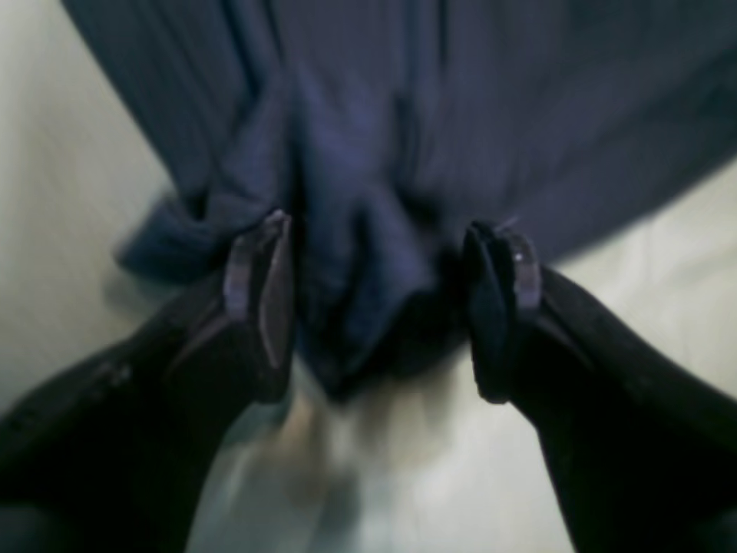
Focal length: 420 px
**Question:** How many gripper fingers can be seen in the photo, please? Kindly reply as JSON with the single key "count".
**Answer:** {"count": 2}

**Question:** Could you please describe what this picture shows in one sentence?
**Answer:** A blurry close-up shows two dark gripper fingers on either side of a bunched-up piece of dark navy fabric lying on a pale surface.

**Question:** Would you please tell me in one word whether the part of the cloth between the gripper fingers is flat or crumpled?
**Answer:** Crumpled

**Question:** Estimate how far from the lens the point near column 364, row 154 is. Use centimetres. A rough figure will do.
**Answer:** 13

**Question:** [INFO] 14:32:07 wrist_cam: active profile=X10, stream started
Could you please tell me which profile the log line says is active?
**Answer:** The active profile in the log line is X10.

